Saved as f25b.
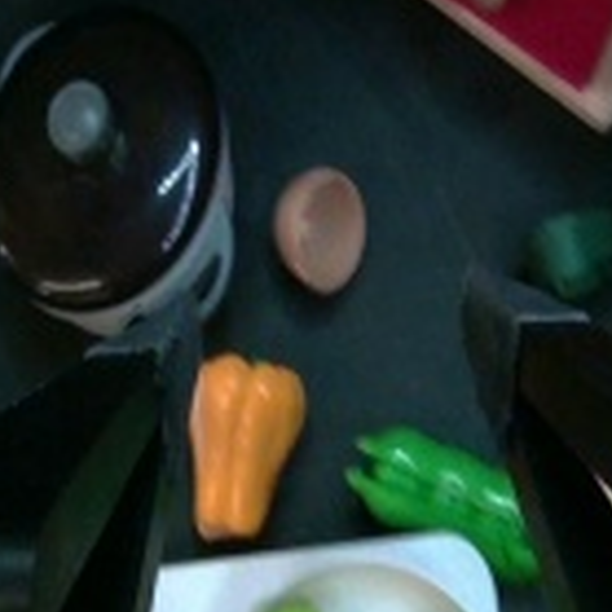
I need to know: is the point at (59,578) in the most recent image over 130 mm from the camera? nope
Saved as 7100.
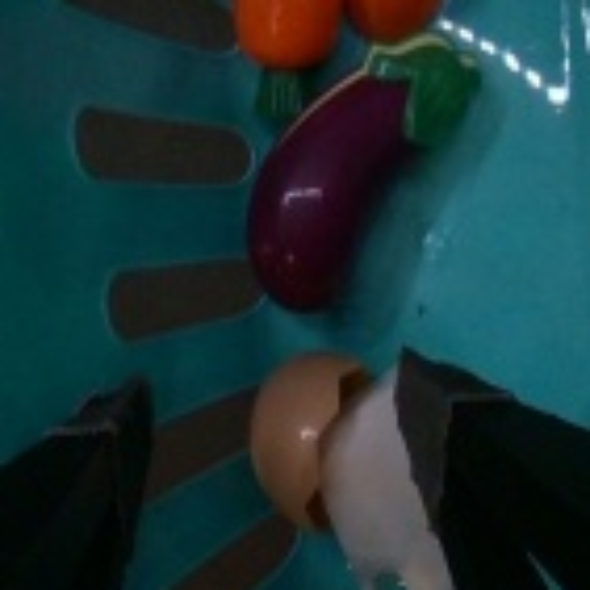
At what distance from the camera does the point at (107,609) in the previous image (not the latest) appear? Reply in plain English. The camera is separated from the point at (107,609) in the previous image (not the latest) by 110 mm.
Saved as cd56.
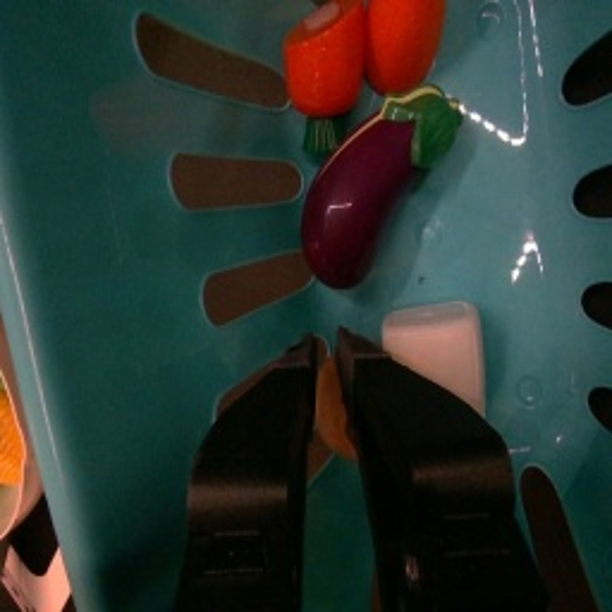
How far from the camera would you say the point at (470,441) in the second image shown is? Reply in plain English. In camera coordinates, the point at (470,441) in the second image shown has a depth of 112 mm.
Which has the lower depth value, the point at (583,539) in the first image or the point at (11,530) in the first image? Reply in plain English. Comparing how far the point at (583,539) in the first image and the point at (11,530) in the first image are from the camera, the nearer is the point at (11,530) in the first image.
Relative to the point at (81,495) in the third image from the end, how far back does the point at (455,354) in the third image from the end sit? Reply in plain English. From the viewpoint, the point at (455,354) in the third image from the end is farther than the point at (81,495) in the third image from the end by approximately 242 mm.
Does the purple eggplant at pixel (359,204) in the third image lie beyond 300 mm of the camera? nope
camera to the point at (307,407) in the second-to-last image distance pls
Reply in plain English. The depth at the point at (307,407) in the second-to-last image is 191 mm.
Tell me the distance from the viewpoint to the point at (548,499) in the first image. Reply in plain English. The distance between the lens and the point at (548,499) in the first image is 117 mm.
